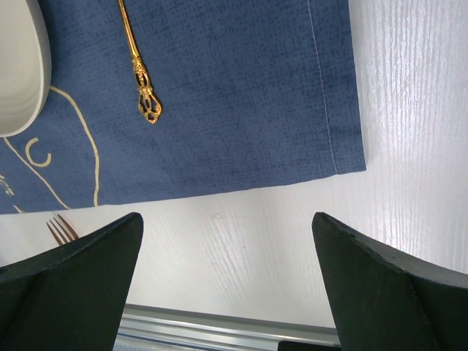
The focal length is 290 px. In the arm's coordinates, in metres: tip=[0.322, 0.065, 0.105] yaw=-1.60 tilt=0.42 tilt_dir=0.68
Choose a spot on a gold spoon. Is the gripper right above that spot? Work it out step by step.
Gold spoon: at (150, 107)
Going straight down, the gripper lands at: (259, 147)
Offset right in the picture ≈ -0.091 m
Offset up in the picture ≈ 0.021 m
Picture right, in the arm's axes = (cos(yaw), sin(yaw)) = (cos(-1.60), sin(-1.60)) = (-0.029, -1.000)
Picture up, in the arm's axes = (-sin(yaw), cos(yaw)) = (1.000, -0.029)
Move = offset right · picture right + offset up · picture up = -0.091 · (-0.029, -1.000) + 0.021 · (1.000, -0.029) = (0.024, 0.090) m
Goal = tip + move = (0.322, 0.065) + (0.024, 0.090) = (0.346, 0.155) m
Length of the move = √(0.024² + 0.090²) = 0.093 m
Lined up (within 0.02 m)? 0.093 ≥ 0.02, so no
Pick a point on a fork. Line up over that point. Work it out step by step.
Fork: at (63, 235)
Going straight down, the gripper lands at: (259, 147)
Offset right in the picture ≈ -0.254 m
Offset up in the picture ≈ -0.171 m
Picture right, in the arm's axes = (cos(yaw), sin(yaw)) = (cos(-1.60), sin(-1.60)) = (-0.029, -1.000)
Picture up, in the arm's axes = (-sin(yaw), cos(yaw)) = (1.000, -0.029)
Move = offset right · picture right + offset up · picture up = -0.254 · (-0.029, -1.000) + (-0.171) · (1.000, -0.029) = (-0.164, 0.259) m
Goal = tip + move = (0.322, 0.065) + (-0.164, 0.259) = (0.158, 0.324) m
Length of the move = √((-0.164)² + 0.259²) = 0.307 m
Already lined up (within 0.02 m)? 0.307 ≥ 0.02, so no
